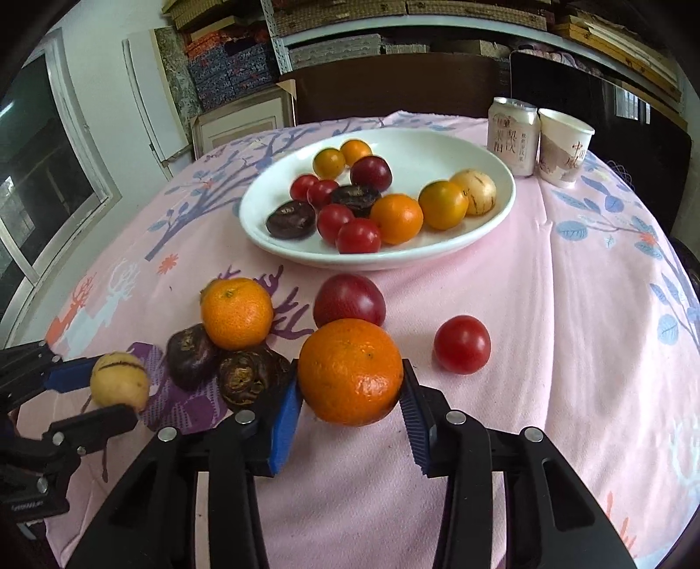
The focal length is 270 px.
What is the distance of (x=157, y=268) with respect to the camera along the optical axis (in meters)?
0.253

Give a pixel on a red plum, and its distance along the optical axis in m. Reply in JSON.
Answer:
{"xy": [349, 300], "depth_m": 0.135}

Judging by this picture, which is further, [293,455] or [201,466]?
[293,455]

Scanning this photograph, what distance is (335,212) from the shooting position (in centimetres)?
18.6

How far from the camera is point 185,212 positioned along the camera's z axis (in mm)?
329

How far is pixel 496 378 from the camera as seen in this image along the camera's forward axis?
12.7 centimetres

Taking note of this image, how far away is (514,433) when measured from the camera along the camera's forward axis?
105 millimetres

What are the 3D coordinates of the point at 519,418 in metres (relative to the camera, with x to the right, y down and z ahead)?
(0.086, 0.062, 0.109)

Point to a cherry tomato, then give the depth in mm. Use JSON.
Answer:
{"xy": [463, 345], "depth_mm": 123}

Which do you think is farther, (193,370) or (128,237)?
(128,237)

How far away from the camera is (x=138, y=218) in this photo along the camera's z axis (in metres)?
0.372

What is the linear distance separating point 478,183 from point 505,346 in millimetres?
125

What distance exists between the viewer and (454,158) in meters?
0.256

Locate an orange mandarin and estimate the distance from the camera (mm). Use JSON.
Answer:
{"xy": [350, 372], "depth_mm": 102}

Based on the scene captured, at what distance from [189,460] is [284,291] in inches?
5.63

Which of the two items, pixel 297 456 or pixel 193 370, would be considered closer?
pixel 297 456

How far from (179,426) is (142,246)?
0.298 m

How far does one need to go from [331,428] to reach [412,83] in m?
1.099

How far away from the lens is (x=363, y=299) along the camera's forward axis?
0.137 meters

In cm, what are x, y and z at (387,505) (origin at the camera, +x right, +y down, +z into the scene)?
(1.7, 9.7, 9.8)
